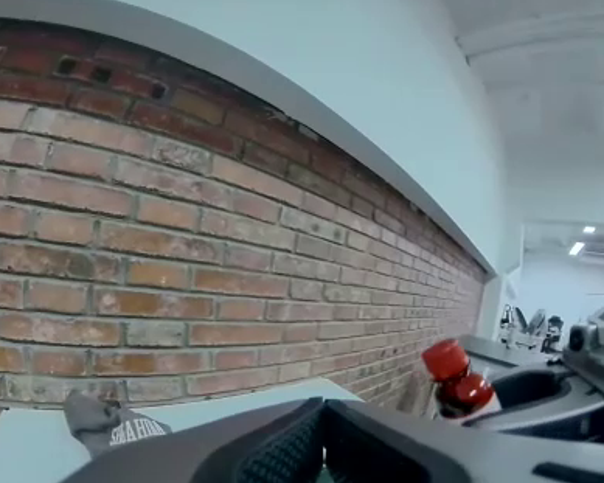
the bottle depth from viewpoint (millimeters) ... 121
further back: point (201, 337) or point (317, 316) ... point (317, 316)
